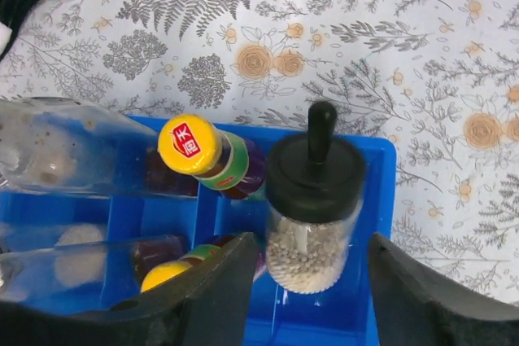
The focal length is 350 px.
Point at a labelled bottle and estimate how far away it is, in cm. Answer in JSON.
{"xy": [63, 146], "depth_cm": 19.7}
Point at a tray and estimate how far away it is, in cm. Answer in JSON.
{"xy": [311, 332], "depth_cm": 35.3}
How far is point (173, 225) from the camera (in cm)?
38.4
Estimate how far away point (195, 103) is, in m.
0.394
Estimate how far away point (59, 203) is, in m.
0.368
